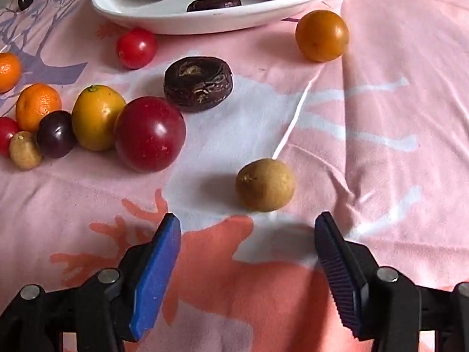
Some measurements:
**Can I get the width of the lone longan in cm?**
Approximately 2.6 centimetres

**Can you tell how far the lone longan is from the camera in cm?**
Approximately 12.0 centimetres

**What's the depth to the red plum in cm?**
Approximately 13.0 centimetres

